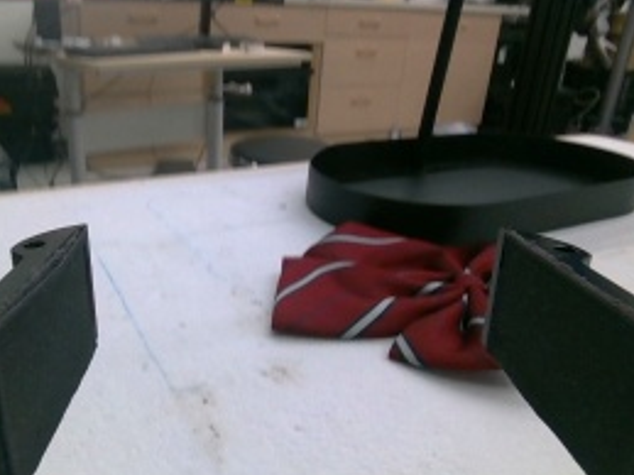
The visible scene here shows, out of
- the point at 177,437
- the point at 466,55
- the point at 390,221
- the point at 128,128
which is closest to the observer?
the point at 177,437

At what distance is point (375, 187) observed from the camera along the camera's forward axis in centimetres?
46.1

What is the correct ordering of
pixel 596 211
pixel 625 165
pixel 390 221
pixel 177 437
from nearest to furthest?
pixel 177 437 → pixel 390 221 → pixel 596 211 → pixel 625 165

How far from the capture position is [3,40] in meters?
2.638

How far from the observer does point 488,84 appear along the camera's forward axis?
3.510 metres

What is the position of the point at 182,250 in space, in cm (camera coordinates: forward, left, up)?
(31.6, 8.2, -0.8)

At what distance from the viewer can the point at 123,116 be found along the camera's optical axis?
6.087 feet

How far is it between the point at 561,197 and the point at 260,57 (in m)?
1.404

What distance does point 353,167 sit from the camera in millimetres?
472

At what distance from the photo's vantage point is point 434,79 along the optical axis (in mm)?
471

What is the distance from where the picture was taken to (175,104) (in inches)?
79.31

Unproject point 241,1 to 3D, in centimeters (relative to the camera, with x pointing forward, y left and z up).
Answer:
(193.2, 28.3, 87.4)

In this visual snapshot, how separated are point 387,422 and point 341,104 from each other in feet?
10.156

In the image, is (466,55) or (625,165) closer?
(625,165)

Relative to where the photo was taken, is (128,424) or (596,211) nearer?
(128,424)

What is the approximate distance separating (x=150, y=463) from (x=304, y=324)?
0.096m

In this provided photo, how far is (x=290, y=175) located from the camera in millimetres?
472

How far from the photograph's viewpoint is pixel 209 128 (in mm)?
2117

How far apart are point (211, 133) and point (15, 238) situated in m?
1.877

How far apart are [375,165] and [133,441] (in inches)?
14.07

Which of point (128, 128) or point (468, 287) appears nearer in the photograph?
point (468, 287)

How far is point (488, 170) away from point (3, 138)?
264.6cm

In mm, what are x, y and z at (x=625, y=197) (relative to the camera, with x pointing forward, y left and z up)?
(435, -228, 31)
